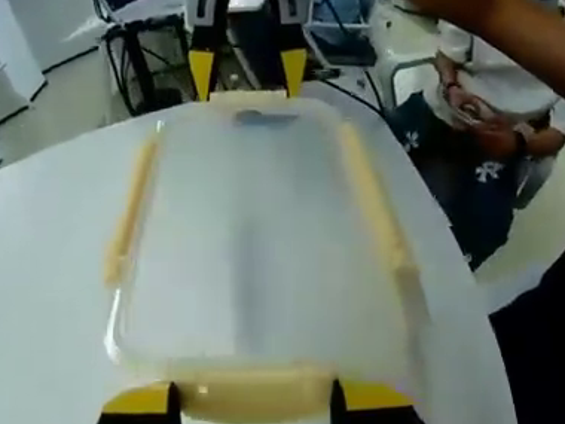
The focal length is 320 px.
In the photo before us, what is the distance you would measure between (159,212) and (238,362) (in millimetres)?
188

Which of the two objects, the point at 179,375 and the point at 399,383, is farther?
the point at 399,383

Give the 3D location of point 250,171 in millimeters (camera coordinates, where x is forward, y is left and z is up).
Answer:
(356, 36, 46)

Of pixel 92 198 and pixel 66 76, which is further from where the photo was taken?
pixel 66 76

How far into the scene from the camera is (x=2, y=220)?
14.09 inches

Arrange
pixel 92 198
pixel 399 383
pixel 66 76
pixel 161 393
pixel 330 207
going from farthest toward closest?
pixel 66 76
pixel 92 198
pixel 330 207
pixel 399 383
pixel 161 393

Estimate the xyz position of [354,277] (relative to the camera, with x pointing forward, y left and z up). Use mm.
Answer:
(263, -63, -55)

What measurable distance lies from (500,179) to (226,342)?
29.95 inches

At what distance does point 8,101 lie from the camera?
2518 millimetres

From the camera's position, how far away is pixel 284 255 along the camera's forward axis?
0.927 ft

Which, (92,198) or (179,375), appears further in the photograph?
(92,198)

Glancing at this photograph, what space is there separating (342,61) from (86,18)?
155.56 inches

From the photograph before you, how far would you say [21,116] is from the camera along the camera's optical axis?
8.426 feet

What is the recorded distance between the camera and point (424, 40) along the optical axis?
2.516 metres

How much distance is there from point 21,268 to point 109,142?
0.241 metres

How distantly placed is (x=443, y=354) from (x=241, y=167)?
0.943ft

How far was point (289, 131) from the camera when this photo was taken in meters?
0.401

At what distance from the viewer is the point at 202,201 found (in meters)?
0.333

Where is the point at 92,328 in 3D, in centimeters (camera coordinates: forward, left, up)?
(24.5, 17.9, -10.9)

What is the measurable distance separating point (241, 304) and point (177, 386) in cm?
15.5

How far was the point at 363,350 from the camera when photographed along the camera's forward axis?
0.217 meters

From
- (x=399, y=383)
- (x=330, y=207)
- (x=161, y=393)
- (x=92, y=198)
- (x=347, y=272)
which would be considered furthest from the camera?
(x=92, y=198)

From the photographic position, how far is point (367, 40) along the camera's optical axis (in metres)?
1.259
